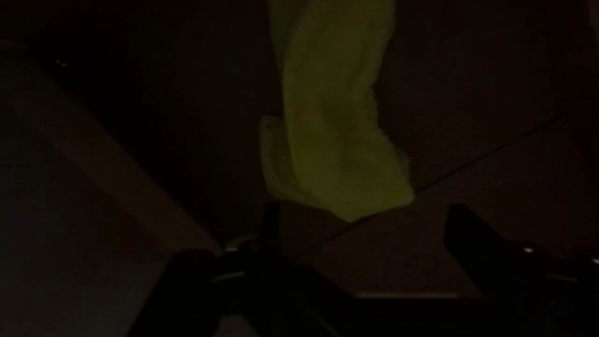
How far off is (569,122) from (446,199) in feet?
0.425

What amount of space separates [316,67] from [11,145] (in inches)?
7.78

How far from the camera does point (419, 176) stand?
349mm

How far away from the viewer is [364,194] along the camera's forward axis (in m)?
0.278

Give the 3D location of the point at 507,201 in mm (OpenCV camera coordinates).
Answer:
(216, 32, 358)

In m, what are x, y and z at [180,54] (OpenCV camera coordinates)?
(-0.106, -0.102, 0.302)

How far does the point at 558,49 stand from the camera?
28.3 centimetres

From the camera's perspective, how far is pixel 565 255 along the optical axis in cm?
38.6

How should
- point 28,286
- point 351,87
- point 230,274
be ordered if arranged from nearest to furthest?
point 230,274
point 28,286
point 351,87

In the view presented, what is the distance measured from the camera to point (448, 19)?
0.937ft

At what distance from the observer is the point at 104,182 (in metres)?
0.258

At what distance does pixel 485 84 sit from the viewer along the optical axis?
30.8 centimetres

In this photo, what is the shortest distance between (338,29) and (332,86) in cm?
3.8

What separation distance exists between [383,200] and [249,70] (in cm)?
16.3

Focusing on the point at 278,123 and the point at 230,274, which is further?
the point at 278,123

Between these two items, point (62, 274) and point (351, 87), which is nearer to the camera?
point (62, 274)

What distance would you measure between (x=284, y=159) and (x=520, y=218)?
26.3cm

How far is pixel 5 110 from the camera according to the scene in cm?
21.9

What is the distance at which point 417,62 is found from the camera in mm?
300

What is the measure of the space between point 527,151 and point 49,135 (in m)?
0.406

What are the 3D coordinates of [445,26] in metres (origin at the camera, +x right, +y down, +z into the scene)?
(0.121, -0.121, 0.288)

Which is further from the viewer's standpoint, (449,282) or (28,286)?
(449,282)

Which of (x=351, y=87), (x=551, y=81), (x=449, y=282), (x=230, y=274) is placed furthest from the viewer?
(x=449, y=282)
